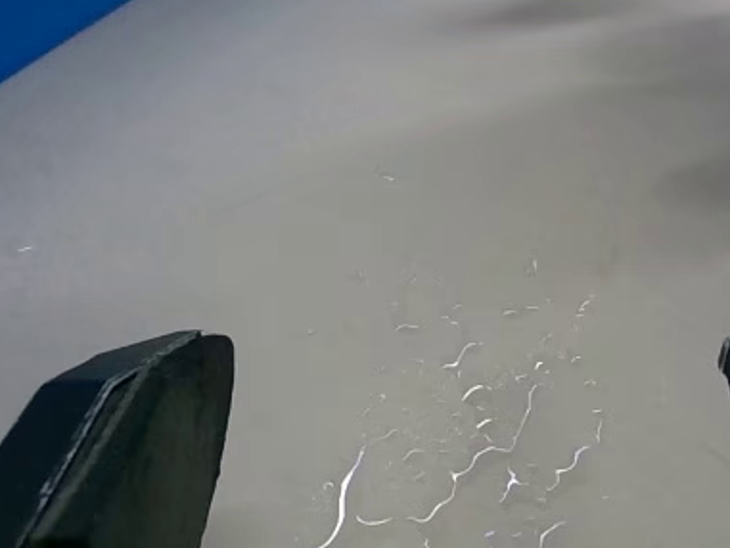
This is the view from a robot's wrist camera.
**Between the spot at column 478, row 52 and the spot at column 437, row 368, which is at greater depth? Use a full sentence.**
Looking at the spot at column 478, row 52 and the spot at column 437, row 368, the one further back is the spot at column 478, row 52.

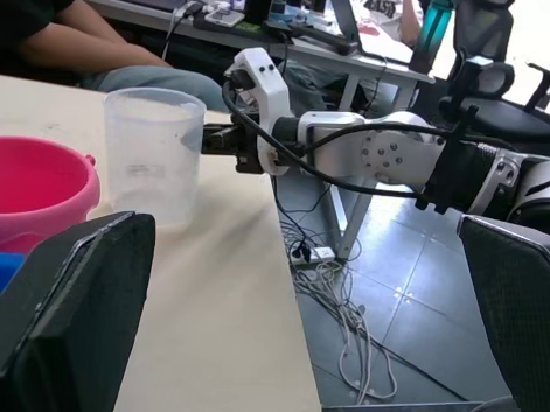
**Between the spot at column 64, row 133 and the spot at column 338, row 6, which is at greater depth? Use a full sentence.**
Looking at the spot at column 64, row 133 and the spot at column 338, row 6, the one further back is the spot at column 338, row 6.

